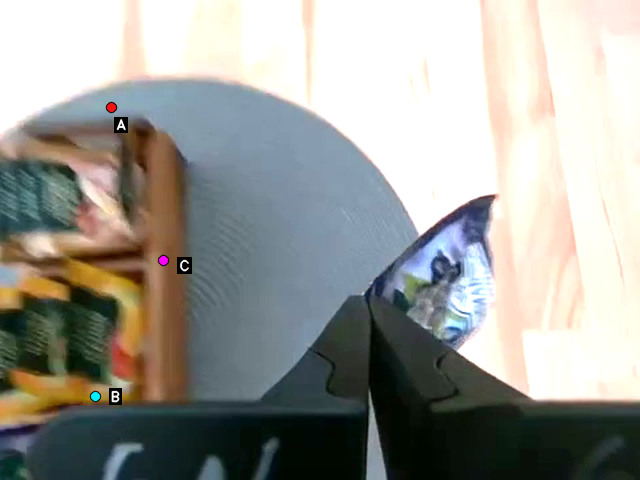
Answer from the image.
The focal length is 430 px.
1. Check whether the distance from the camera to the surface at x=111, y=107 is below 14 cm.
No
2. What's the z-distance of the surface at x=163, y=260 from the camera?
24.5 cm
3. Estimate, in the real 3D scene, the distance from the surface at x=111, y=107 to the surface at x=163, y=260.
14.1 cm
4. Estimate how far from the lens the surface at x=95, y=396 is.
20.6 cm
